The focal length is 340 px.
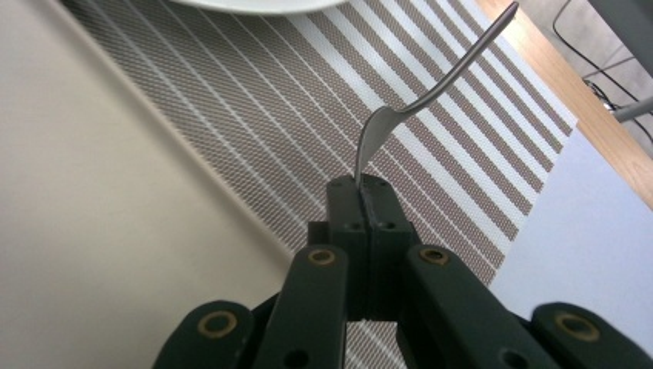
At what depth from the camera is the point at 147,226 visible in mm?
127

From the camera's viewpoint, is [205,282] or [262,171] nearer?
[205,282]

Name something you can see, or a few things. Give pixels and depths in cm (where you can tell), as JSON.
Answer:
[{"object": "striped mat", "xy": [254, 108], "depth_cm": 16.1}, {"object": "fork", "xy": [431, 93]}]

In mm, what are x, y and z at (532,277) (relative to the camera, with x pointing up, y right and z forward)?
(-56, 123, 199)

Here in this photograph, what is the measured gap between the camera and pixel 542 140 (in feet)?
0.787

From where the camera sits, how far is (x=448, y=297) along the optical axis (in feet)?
0.197

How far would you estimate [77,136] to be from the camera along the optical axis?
0.127 m

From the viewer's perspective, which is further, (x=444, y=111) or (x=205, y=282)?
(x=444, y=111)

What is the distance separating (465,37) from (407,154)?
11.6cm

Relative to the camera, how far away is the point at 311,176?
0.163 metres

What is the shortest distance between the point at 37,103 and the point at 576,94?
352 millimetres

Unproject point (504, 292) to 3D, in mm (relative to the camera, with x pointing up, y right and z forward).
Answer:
(-62, 101, 188)

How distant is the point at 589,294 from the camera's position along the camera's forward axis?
0.213 meters

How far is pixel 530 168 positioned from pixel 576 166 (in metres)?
0.050

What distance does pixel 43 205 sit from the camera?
117mm

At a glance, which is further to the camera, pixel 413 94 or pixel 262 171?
pixel 413 94

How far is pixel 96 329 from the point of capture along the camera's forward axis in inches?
4.43

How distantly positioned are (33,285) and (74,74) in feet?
0.263
